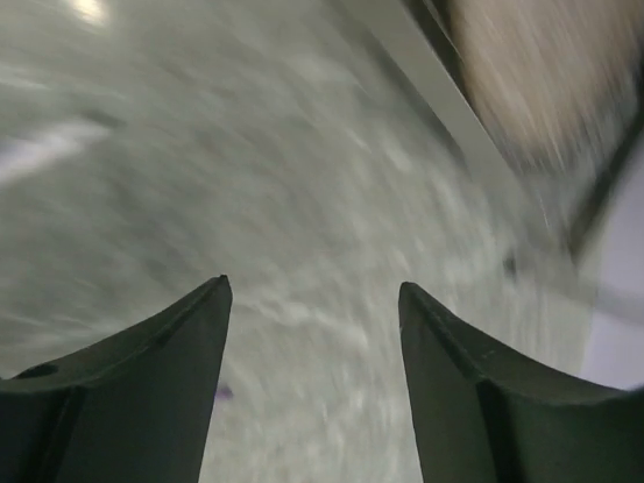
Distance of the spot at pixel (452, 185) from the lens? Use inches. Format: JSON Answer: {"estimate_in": 14.9}
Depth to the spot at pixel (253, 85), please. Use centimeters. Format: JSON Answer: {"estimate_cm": 24.8}
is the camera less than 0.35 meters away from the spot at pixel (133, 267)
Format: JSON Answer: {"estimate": true}
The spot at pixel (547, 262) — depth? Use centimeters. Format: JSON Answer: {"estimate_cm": 53.7}
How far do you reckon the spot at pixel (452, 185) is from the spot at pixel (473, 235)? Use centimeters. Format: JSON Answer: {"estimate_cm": 7.1}
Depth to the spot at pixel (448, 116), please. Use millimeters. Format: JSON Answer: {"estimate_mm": 258}
